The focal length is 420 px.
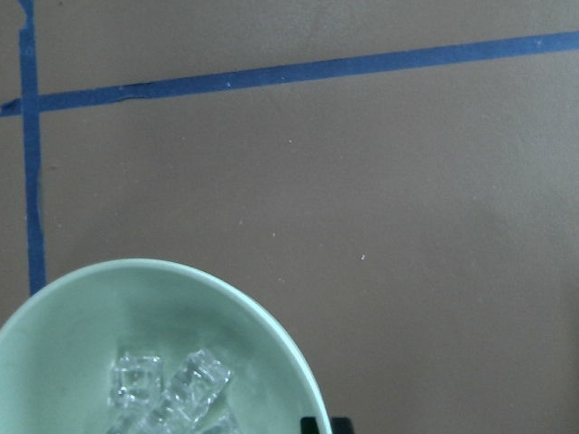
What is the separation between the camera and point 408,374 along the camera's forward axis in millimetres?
219

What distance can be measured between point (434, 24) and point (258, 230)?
14.9cm

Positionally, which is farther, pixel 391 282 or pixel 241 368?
pixel 391 282

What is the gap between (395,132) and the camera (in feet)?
0.747

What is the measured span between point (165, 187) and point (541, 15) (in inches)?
8.93

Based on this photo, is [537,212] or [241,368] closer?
[241,368]

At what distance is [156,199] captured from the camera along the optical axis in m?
0.232

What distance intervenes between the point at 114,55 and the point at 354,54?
0.444ft

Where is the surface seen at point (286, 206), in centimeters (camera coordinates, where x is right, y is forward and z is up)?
(-0.2, 22.8, 0.5)

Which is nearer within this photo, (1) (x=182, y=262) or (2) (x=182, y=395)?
(2) (x=182, y=395)

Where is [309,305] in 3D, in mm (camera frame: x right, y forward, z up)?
(10, 224, -47)

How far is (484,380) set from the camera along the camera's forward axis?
0.217 meters

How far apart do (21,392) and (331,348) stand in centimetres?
14.3

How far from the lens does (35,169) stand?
236 millimetres

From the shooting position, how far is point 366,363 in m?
0.220

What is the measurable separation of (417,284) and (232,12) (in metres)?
0.181

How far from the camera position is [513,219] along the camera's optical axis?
222mm

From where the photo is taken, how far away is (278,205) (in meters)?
0.228

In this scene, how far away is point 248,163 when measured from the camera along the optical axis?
0.230 meters

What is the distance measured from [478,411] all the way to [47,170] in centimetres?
26.5

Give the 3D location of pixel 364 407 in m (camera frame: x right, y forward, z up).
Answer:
(0.039, 0.219, -0.099)
